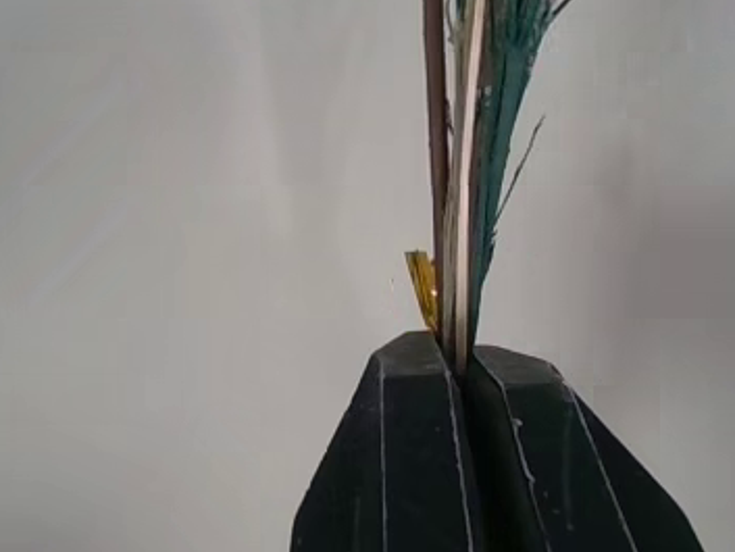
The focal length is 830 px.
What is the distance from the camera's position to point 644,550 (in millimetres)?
63

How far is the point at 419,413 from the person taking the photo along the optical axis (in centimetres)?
7.5

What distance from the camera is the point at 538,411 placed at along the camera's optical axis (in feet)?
0.243

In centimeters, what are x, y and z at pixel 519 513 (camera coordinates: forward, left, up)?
(6.6, -1.2, -1.9)

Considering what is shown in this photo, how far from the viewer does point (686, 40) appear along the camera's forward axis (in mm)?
158

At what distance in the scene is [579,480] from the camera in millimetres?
67

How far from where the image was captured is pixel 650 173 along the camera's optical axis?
0.510ft

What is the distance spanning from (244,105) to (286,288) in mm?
48

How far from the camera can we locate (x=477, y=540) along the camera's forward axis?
63 mm

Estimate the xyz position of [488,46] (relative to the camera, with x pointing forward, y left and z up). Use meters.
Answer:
(0.091, -0.013, 0.025)

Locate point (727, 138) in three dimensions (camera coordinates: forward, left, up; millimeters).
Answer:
(153, -68, 26)

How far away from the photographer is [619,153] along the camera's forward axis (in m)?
0.158

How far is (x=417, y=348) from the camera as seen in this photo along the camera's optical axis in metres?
0.089
